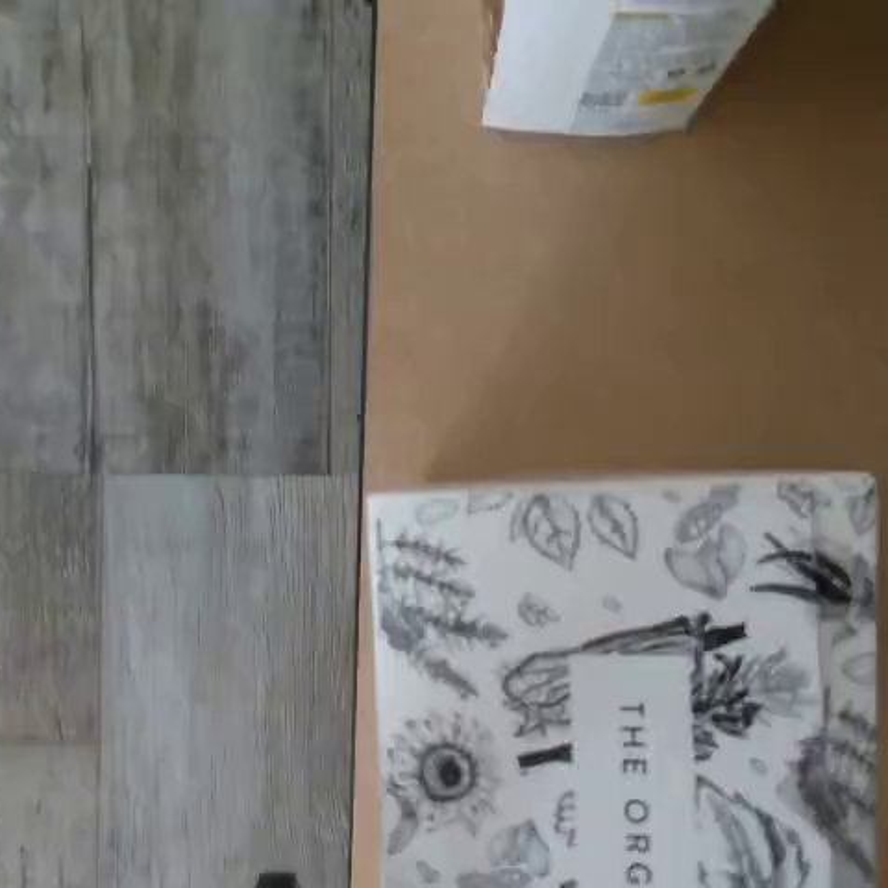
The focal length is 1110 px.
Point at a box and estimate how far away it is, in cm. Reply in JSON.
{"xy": [622, 687], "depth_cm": 13.7}
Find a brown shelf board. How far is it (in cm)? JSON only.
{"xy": [576, 315], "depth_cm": 32.2}
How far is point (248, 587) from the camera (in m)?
0.40
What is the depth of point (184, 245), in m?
0.40
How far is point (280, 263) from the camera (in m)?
0.40
